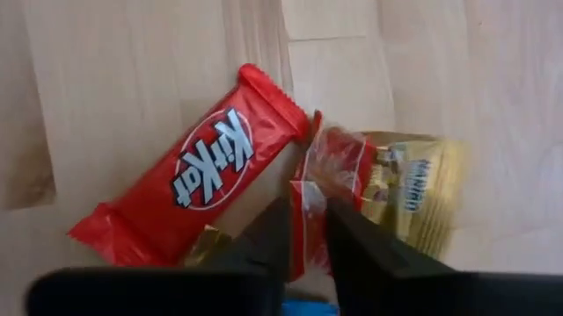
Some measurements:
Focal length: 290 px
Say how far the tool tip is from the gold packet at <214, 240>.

3.9 centimeters

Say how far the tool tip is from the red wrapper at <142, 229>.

6.1 centimeters

